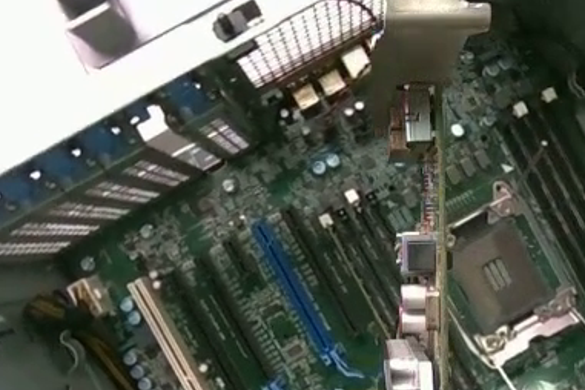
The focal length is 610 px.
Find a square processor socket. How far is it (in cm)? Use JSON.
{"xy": [495, 272], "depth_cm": 38.2}
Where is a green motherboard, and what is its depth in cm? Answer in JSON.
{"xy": [266, 261], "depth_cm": 37.7}
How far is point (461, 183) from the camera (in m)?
0.382
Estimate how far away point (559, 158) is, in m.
0.382
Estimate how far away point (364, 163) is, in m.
0.379
